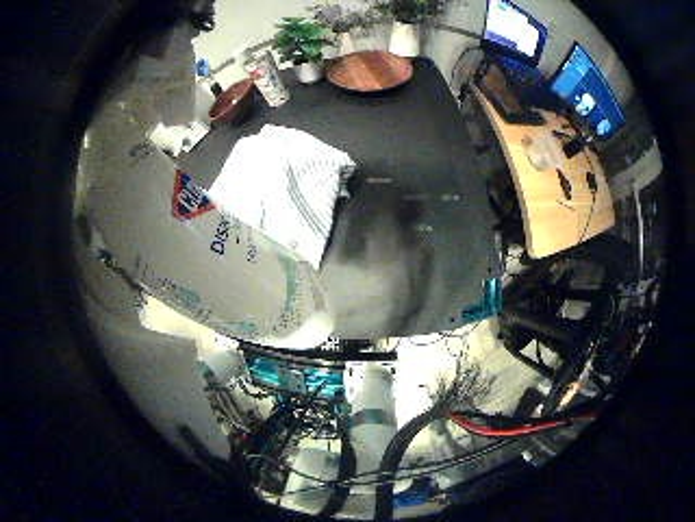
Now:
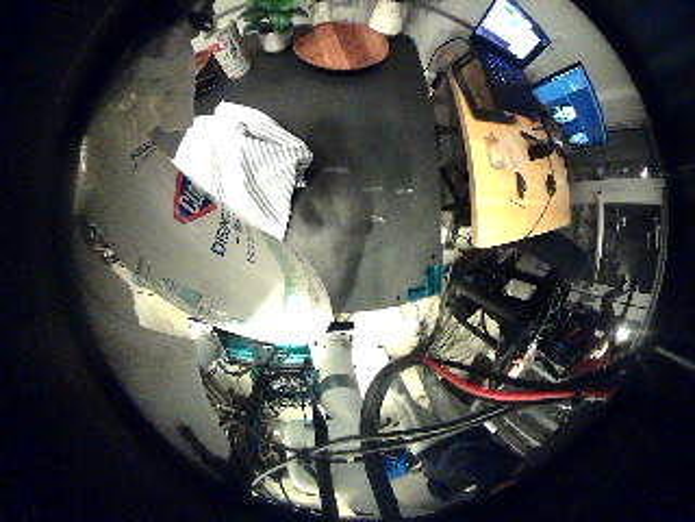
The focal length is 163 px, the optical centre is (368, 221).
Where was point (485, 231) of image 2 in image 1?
[539, 237]
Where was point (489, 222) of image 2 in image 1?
[542, 227]
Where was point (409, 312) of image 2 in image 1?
[459, 346]
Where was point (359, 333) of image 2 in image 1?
[401, 367]
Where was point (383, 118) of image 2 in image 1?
[419, 131]
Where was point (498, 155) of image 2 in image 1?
[536, 155]
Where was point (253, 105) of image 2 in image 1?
[294, 126]
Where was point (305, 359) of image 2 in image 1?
[336, 391]
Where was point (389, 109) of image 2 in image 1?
[424, 123]
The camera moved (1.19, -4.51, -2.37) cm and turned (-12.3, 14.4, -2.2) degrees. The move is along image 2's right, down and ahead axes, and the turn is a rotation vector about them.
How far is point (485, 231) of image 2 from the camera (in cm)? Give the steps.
Same point in image 1: (539, 237)
Lens distortion: too large to triangulate
Depth by eye ≈ 43.7 cm
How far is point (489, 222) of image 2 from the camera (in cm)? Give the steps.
Same point in image 1: (542, 227)
Lens distortion: too large to triangulate
Depth by eye ≈ 44.1 cm
